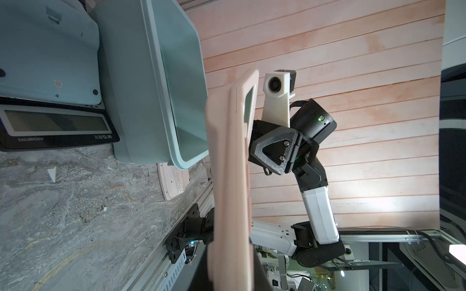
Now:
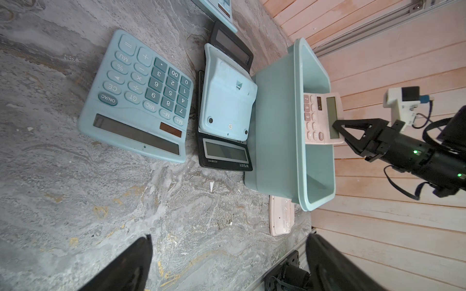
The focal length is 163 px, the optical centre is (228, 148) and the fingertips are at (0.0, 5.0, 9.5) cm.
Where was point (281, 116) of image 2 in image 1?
[138, 68]
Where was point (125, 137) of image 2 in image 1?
out of view
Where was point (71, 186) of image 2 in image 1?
out of view
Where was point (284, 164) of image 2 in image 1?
[153, 126]
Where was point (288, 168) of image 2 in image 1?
[157, 130]
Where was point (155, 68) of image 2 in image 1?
out of view
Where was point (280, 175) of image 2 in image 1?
[151, 139]
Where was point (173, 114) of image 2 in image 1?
out of view
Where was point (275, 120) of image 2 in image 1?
[133, 74]
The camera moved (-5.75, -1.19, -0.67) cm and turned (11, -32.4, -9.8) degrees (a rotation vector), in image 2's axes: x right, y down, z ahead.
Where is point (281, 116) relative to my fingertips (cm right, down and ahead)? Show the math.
Match in image 1: (138, 68)
Lens distortion: small
Without the rotation = (138, 68) rotated by (-11, 32.4, 9.8) degrees = (250, 106)
Parallax in x = 250 - 281 = -31 px
Pixels from centre = 250 - 228 = 22 px
Depth = (focal length * move right - pixels from centre * move ahead) / parallax = (163 * (-5.75) - 22 * (-0.67)) / (-31) = (-937.25 - (-14.74)) / (-31) = -922.51 / (-31) = 29.8 cm
Right of the camera ≈ 9.5 cm
Down from the camera ≈ -5.5 cm
Offset = (right, down, depth) - fingertips = (9.5, -5.5, 29.8) - (0.0, 5.0, 9.5) = (9.5, -10.5, 20.3) cm
Between the fingers? no
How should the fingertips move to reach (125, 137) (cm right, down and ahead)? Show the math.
Match in image 1: out of view, so can't triangulate
Depth ≈ 17.6 cm
Right of the camera = (x - centre x) * depth / focal length = (125 - 228) * 17.6 / 163 = -11.1 cm
Down from the camera = (y - centre y) * depth / focal length = (137 - 148) * 17.6 / 163 = -1.2 cm
Offset = (right, down, depth) - fingertips = (-11.1, -1.2, 17.6) - (0.0, 5.0, 9.5) = (-11.1, -6.2, 8.1) cm
Between the fingers? no
